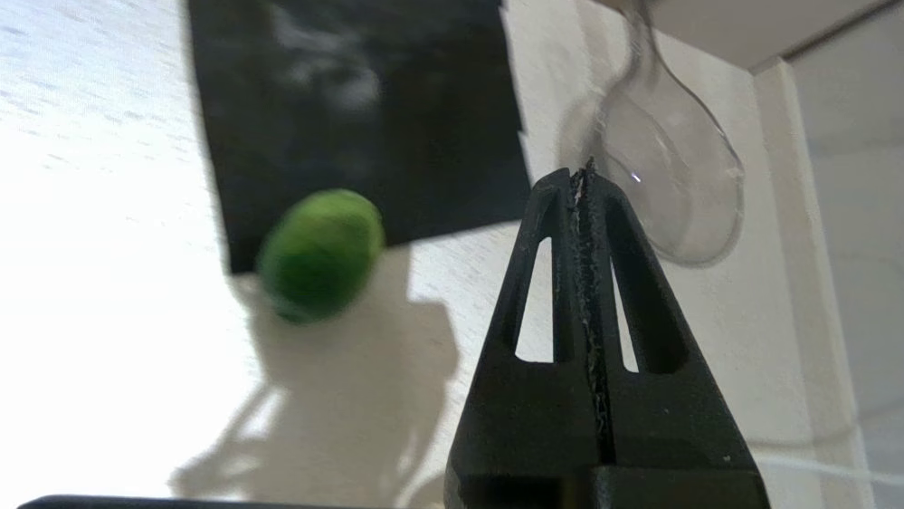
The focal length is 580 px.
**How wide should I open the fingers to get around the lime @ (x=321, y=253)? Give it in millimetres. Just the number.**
77

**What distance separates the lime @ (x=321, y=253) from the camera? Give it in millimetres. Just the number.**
301

